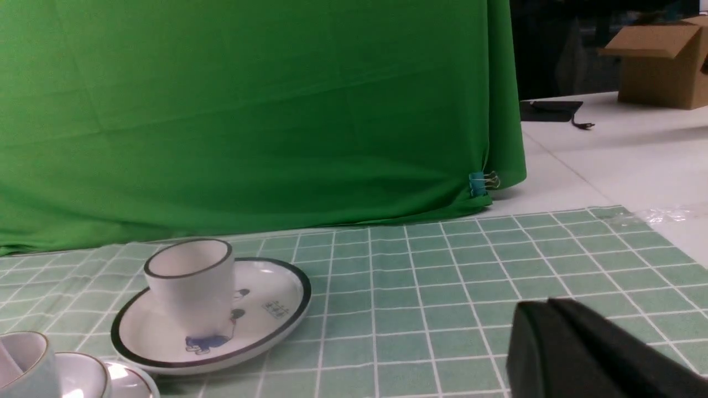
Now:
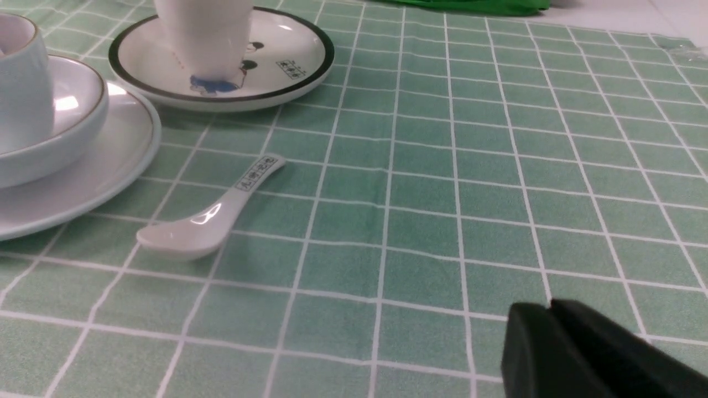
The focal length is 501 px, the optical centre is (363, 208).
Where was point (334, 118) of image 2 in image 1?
[319, 350]
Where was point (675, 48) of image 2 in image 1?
[611, 217]
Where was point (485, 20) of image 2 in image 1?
[440, 224]
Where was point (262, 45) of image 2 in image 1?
[248, 291]
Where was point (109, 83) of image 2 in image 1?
[111, 364]
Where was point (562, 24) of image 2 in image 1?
[508, 214]
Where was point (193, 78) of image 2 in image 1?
[188, 339]
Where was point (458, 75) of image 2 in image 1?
[425, 283]
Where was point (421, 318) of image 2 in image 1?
out of view
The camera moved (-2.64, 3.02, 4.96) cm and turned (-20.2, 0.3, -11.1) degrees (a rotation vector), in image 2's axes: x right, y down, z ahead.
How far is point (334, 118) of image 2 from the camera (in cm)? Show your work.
Match in image 1: (319, 350)
Lens distortion: small
With the camera's turn undone = (319, 350) rotated by (20.2, -0.3, 11.1) degrees = (309, 160)
Disparity in y = 160 - 118 = 42 px
Pixels from centre = 160 - 208 = -48 px
Depth = (focal length * move down - pixels from centre * move ahead) / disparity = (501 * 3.02 - (-48) * 4.96) / 42 = (1513.02 - (-238.08)) / 42 = 1751.1 / 42 = 41.7 cm
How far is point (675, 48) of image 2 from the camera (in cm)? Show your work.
Match in image 1: (611, 217)
Lens distortion: small
With the camera's turn undone = (611, 217) rotated by (20.2, -0.3, 11.1) degrees = (629, 86)
Disparity in x = 629 - 675 = -46 px
Pixels from centre = 629 - 363 = 266 px
Depth = (focal length * move right - pixels from centre * move ahead) / disparity = (501 * (-2.64) - 266 * 4.96) / (-46) = (-1322.64 - 1319.36) / (-46) = -2642 / (-46) = 57.4 cm
